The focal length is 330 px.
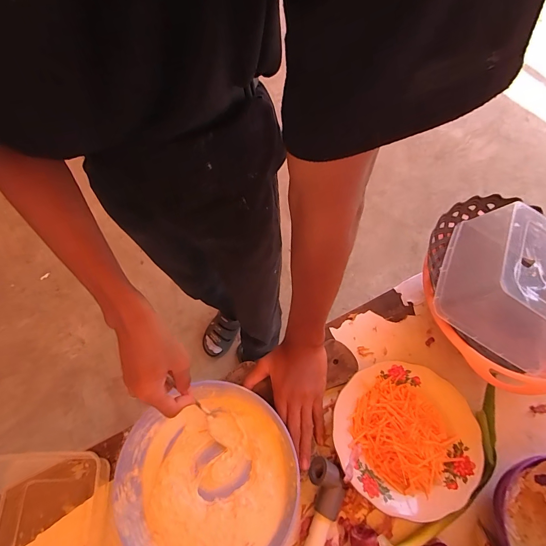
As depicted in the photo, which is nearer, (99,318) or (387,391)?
(387,391)

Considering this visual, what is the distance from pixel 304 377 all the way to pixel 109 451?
0.293 metres

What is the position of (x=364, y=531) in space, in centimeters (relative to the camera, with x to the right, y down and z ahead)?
(10.9, 31.1, 38.9)

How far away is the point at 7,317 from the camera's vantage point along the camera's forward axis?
147.7cm

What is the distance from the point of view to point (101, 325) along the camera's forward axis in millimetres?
1328

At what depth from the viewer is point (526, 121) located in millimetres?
1616

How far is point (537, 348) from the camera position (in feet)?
1.492

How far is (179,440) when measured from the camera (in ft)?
1.411

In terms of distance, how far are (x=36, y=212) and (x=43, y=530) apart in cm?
40.4

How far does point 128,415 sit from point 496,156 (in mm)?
1875

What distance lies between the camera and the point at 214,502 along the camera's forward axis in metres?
0.398

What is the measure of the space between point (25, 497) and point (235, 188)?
50.5 cm

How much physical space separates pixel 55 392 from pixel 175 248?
1.173 metres

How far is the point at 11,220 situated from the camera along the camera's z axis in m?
1.736

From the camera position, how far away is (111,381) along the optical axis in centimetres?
124.7

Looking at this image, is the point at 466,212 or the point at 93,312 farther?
the point at 93,312

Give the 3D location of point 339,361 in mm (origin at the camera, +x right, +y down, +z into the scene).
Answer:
(97, 130, 484)

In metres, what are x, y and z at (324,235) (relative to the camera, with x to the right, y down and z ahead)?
(0.043, -0.031, 0.278)

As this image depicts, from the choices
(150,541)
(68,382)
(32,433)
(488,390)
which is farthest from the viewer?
(68,382)

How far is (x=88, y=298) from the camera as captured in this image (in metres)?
1.346

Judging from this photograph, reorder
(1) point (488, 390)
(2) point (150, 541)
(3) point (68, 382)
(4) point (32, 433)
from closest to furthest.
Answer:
(2) point (150, 541) < (1) point (488, 390) < (4) point (32, 433) < (3) point (68, 382)

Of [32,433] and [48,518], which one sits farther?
[32,433]

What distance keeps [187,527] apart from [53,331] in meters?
1.453
